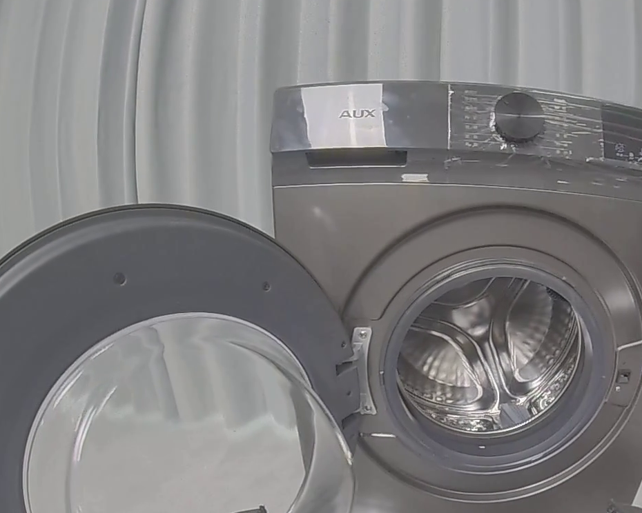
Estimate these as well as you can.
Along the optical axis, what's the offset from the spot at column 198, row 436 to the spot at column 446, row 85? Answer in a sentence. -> Measured from the camera, the spot at column 446, row 85 sits behind the spot at column 198, row 436 by 8.9 cm.
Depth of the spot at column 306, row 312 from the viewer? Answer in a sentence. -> The estimated depth of the spot at column 306, row 312 from the camera is 38.6 cm.
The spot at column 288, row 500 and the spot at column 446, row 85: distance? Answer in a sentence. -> In the real scene, the spot at column 288, row 500 and the spot at column 446, row 85 are separated by 52.8 cm, point to point.
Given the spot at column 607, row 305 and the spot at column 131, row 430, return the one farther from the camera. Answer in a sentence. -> As for the spot at column 607, row 305 and the spot at column 131, row 430, the farther away is the spot at column 607, row 305.
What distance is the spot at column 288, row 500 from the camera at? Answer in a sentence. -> Along the camera's viewing axis, the spot at column 288, row 500 is 36.4 cm out.
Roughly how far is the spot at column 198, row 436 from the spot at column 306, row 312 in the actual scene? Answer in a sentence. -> The actual distance between the spot at column 198, row 436 and the spot at column 306, row 312 is close to 16.5 cm.
